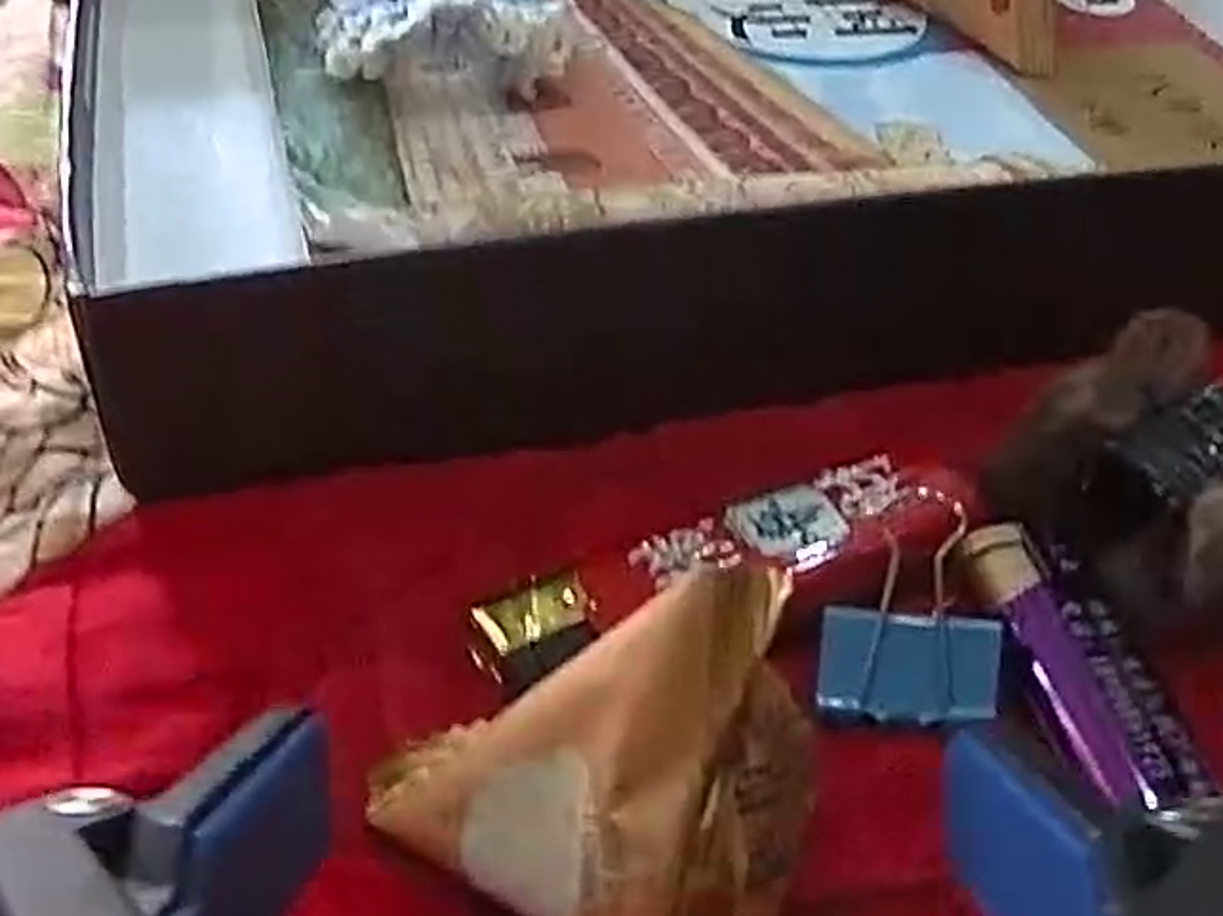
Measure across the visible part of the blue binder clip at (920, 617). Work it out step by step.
Physical size ≈ 2.5 cm
Opposite edges: (826, 613), (997, 622)
Size in the image = √((997 - 826)² + (622 - 613)²) = 171 px
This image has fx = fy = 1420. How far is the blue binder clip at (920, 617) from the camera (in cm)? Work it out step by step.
Distance from the camera = focal length × physical size / size in the image = 1420 × 2.5 / 171 = 20.8 cm
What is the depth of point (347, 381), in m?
0.21
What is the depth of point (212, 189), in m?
0.28
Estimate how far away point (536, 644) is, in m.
0.19
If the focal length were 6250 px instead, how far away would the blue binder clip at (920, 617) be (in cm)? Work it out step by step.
Distance from the camera = focal length × physical size / size in the image = 6250 × 2.5 / 171 = 91.4 cm
